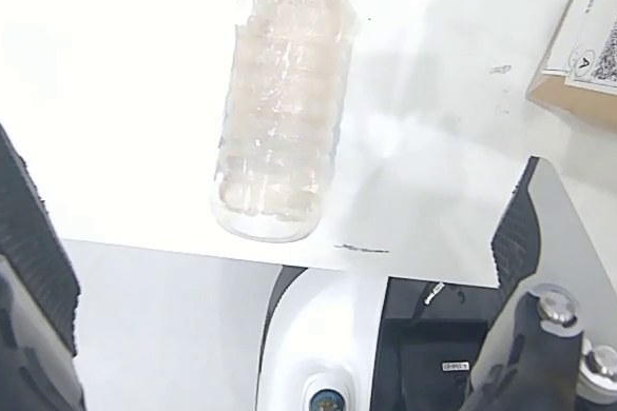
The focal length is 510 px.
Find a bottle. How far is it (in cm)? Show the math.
Location: (293, 22)
Edge pixels: (232, 68), (345, 84)
Size in the image = √((345 − 232)² + (84 − 68)²) = 114 px
True size ≈ 6.3 cm
Depth = focal length × true size / size in the image = 510 × 6.3 / 114 = 28.2 cm
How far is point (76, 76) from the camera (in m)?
0.328
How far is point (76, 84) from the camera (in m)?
0.329
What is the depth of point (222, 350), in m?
1.063
